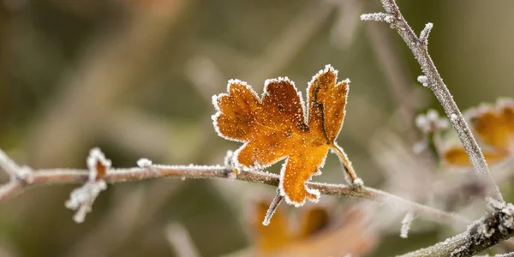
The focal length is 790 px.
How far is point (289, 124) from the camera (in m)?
0.207
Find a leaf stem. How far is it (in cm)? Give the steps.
Position in the image: (347, 165)
Opposite edges: (334, 143), (358, 185)
Span in the image = sqrt((358 - 334)**2 + (185 - 143)**2) = 48 px
True span ~ 1.3 cm
Distance from the camera = focal length * true span / span in the image = 790 * 1.3 / 48 = 21.4 cm
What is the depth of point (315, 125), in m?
0.207
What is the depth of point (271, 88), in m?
0.202
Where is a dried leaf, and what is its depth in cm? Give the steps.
Position in the image: (284, 127)
Opposite edges: (214, 115), (336, 137)
Span in the image = sqrt((336 - 214)**2 + (137 - 115)**2) = 124 px
True span ~ 3.2 cm
Distance from the camera = focal length * true span / span in the image = 790 * 3.2 / 124 = 20.4 cm
